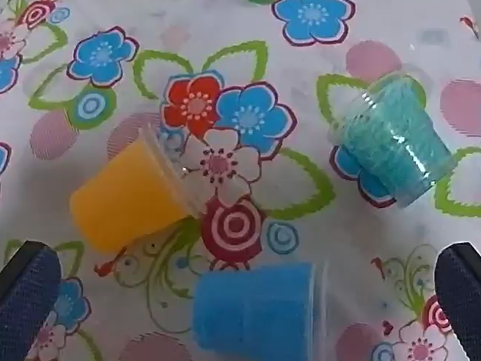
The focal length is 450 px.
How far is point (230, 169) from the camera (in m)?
0.366
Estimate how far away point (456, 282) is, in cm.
9.7
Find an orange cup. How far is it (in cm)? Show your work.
Location: (138, 197)
Edges: (104, 166), (156, 231)
Size in the image = √((156 − 104)² + (231 − 166)²) = 83 px
Real size ≈ 5.9 cm
Distance = focal length × real size ÷ size in the image = 450 × 5.9 ÷ 83 = 32.0 cm
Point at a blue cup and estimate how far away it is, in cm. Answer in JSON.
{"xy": [264, 315], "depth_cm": 23.8}
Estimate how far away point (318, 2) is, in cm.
47.4
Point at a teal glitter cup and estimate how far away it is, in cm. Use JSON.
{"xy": [386, 127], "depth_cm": 30.6}
